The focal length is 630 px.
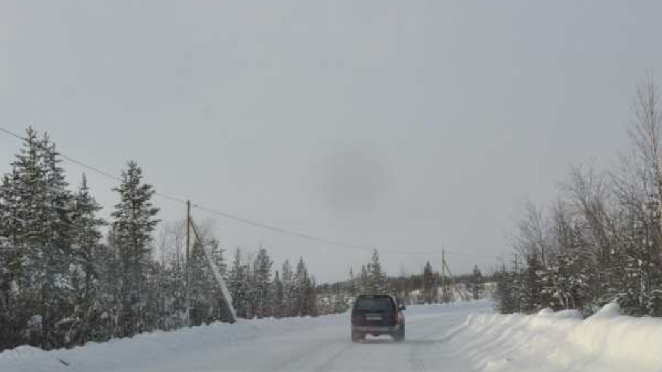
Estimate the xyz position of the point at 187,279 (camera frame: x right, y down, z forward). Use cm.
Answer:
(-870, 569, 3757)

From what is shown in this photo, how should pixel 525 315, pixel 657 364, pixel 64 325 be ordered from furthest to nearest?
1. pixel 64 325
2. pixel 525 315
3. pixel 657 364

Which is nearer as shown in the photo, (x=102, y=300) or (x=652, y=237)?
(x=652, y=237)

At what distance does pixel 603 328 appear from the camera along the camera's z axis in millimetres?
11027

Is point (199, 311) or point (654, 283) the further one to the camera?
point (199, 311)

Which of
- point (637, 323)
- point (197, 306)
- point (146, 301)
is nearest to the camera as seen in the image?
point (637, 323)

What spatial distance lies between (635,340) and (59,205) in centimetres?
4420

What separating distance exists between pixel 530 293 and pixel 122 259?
3372cm

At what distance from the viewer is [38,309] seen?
41.4 m

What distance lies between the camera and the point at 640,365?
867 cm

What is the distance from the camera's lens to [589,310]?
3419 cm

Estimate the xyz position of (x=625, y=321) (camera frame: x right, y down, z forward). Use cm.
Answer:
(488, 225, 1040)

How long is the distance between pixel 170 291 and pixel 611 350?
6345cm

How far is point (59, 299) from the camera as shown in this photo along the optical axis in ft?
139

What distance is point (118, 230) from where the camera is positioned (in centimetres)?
5249

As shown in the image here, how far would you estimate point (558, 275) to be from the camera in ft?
136

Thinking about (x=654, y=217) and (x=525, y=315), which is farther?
(x=654, y=217)

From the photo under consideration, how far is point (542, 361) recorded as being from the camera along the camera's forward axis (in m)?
12.5

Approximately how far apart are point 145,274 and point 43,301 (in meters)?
20.6

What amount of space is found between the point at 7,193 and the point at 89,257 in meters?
7.49

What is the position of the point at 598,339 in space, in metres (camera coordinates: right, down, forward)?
(4.70, 2.70, 11.04)

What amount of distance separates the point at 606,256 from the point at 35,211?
37.4 metres

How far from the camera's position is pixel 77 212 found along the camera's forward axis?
159ft
